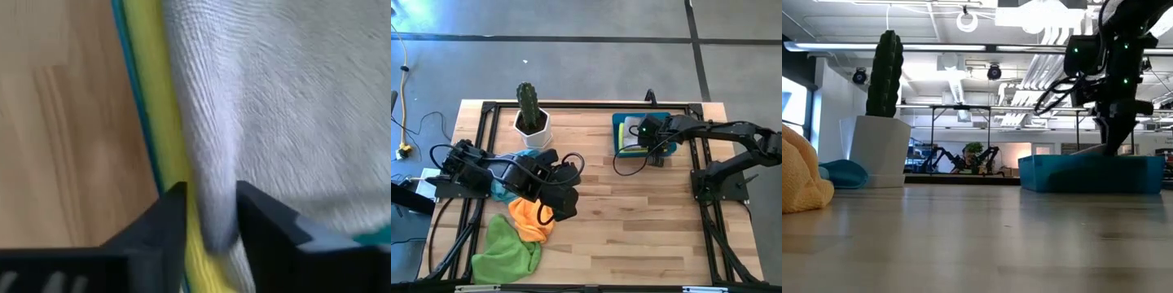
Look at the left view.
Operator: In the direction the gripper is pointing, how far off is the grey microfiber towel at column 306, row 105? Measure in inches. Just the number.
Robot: 3.0
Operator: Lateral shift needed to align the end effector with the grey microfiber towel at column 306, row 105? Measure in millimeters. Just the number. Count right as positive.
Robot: 69
